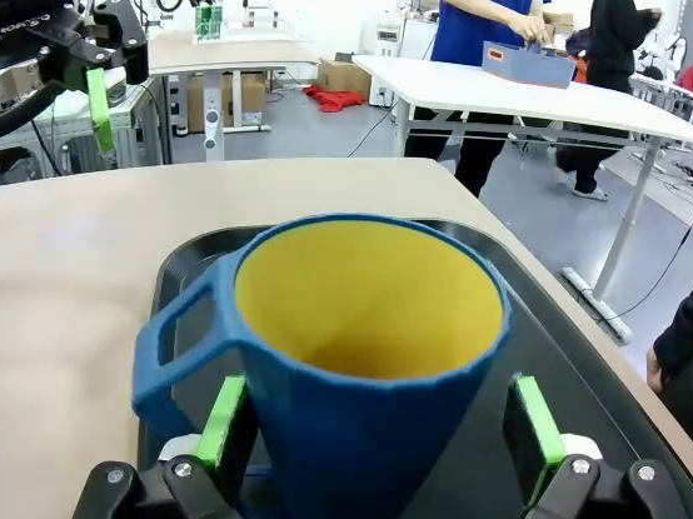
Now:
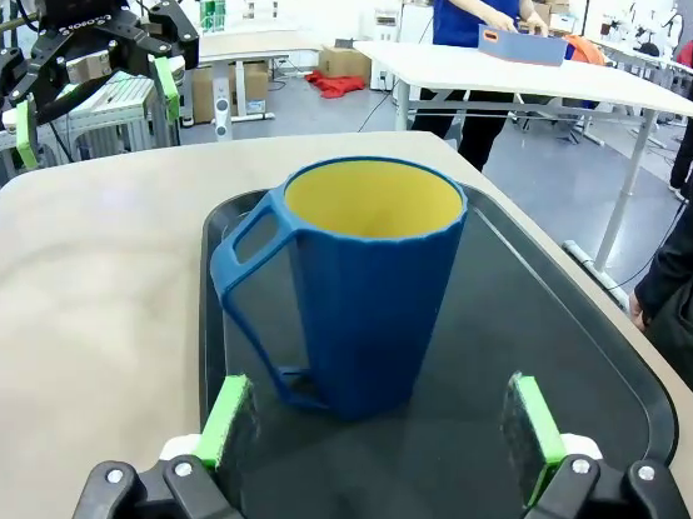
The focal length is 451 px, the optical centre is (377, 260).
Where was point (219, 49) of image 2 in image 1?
[212, 58]
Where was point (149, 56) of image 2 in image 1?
[84, 67]
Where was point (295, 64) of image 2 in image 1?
[294, 76]
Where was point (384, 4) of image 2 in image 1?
[386, 18]
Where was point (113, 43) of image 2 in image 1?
[45, 49]
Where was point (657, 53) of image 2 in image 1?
[660, 76]
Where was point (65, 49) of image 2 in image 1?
out of view
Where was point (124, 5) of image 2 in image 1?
[67, 3]
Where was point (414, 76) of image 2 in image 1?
[414, 95]
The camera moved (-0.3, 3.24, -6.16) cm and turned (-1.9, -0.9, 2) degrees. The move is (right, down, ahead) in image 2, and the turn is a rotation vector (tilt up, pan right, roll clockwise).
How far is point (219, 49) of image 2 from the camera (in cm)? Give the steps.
Match in image 1: (212, 58)
Lens distortion: too large to triangulate
Depth ≈ 121.9 cm
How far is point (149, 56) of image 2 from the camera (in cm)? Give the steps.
Match in image 1: (84, 67)
Lens distortion: too large to triangulate
Depth ≈ 23.8 cm
